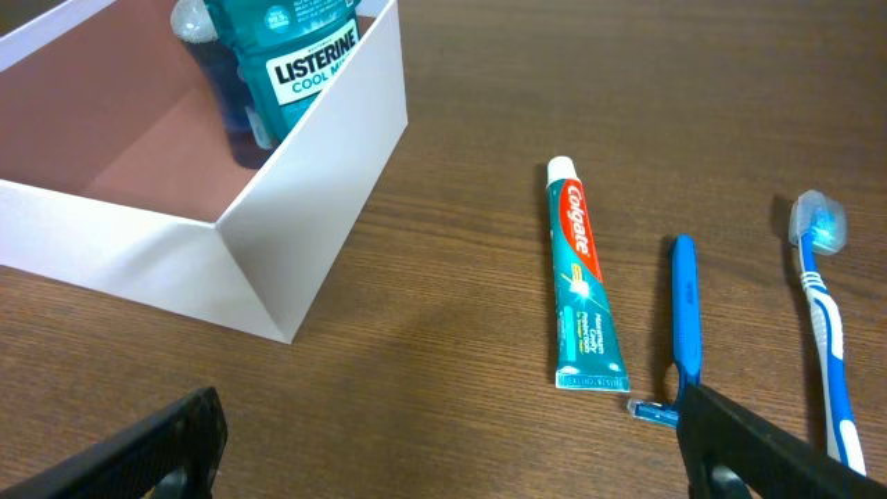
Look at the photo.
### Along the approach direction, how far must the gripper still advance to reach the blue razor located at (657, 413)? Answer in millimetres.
About 76 millimetres, forward only.

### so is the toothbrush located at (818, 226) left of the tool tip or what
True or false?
false

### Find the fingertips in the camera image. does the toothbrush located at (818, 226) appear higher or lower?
In the camera image, the toothbrush located at (818, 226) appears higher than the fingertips.

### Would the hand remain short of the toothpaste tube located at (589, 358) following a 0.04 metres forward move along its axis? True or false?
true

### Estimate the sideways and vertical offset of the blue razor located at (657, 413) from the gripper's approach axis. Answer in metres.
In the tool frame, pointing the fingers straight at the blue razor located at (657, 413) calls for a shift of 0.095 metres to the right and 0.076 metres down.

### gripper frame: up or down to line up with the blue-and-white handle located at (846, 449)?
Move down.

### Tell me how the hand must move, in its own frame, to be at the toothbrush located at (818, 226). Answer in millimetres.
The fingertips will meet the toothbrush located at (818, 226) after a gripper-frame move of 213 millimetres to the right, 22 millimetres down and 163 millimetres forward.

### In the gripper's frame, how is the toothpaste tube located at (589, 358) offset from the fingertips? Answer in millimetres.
It's 70 millimetres to the right, 63 millimetres down and 99 millimetres forward.

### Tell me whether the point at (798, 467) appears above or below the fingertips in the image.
In the image, the point at (798, 467) is below the fingertips.

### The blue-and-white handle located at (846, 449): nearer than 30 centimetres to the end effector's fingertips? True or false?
true

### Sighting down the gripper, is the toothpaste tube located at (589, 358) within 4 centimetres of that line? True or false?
false

